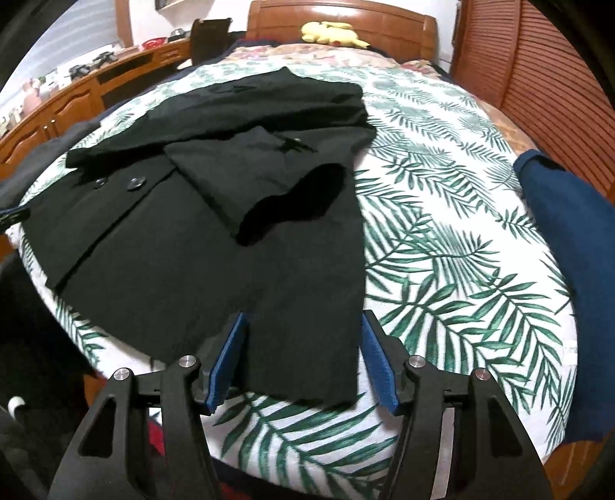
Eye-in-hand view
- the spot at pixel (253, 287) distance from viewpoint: 13.3 cm
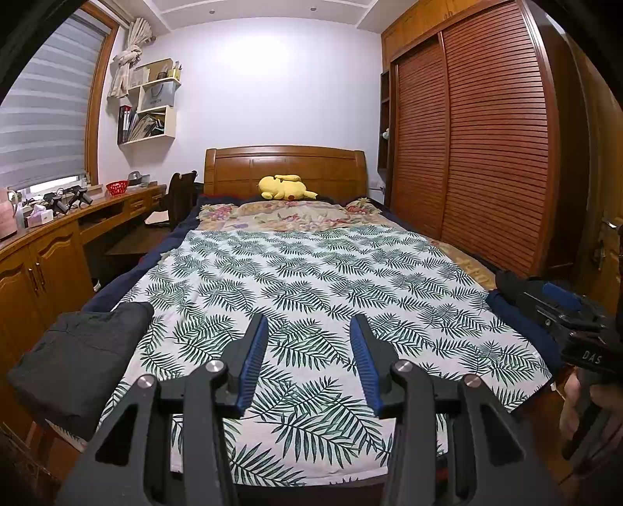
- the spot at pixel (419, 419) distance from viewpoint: 5.0 cm
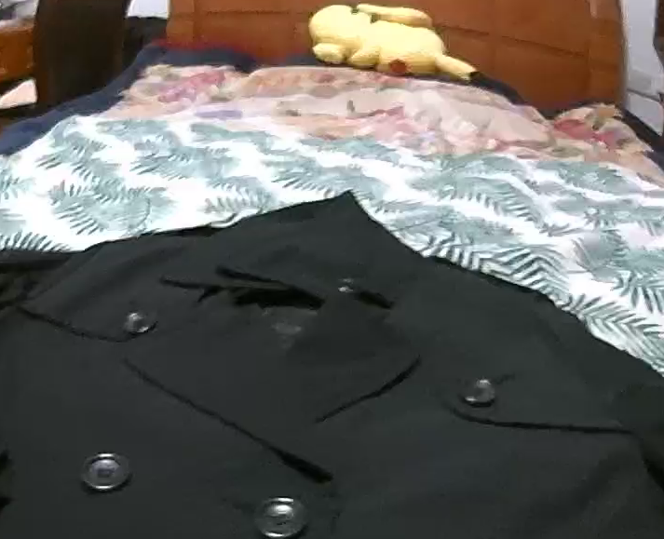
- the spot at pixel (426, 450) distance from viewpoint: 29.2 cm
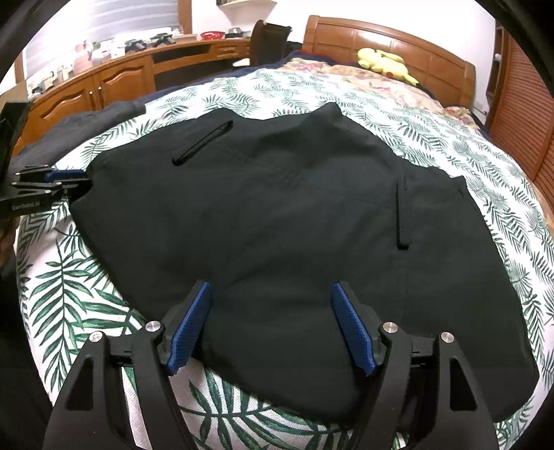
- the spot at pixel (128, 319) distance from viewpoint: 10.4 cm
